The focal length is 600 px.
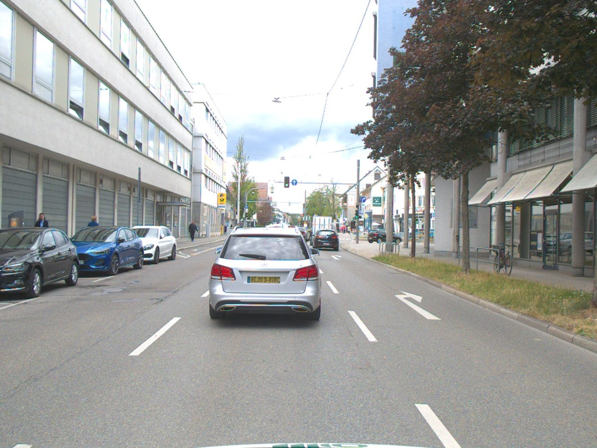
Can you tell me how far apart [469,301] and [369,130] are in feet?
55.2

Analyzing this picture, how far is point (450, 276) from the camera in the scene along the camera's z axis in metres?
18.1

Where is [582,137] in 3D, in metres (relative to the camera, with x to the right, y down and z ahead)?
(9.67, -2.80, 20.66)

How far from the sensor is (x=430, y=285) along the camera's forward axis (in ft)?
56.8

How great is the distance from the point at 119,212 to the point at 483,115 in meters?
23.6

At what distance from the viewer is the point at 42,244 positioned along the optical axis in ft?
44.3

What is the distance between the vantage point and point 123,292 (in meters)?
14.0

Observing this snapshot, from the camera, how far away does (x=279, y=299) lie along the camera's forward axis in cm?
886

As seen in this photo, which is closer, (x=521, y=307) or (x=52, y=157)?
(x=521, y=307)

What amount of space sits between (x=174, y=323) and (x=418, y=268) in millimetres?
13641

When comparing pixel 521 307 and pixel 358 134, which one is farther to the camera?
pixel 358 134

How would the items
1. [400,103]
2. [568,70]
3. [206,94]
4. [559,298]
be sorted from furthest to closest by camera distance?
[206,94], [400,103], [568,70], [559,298]

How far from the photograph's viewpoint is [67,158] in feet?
80.4

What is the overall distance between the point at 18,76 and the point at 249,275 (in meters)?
14.7

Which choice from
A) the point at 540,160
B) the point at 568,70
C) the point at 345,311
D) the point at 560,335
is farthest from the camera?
the point at 540,160

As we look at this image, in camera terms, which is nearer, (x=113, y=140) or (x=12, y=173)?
(x=12, y=173)

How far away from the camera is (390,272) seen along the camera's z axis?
866 inches

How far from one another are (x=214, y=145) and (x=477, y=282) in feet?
192

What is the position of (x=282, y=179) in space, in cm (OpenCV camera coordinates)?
(-157, -413, 5805)

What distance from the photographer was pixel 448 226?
126 ft

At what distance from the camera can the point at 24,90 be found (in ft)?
65.9

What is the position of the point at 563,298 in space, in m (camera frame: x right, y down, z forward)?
(5.37, 1.44, 12.31)

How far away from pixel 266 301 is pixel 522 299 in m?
5.88
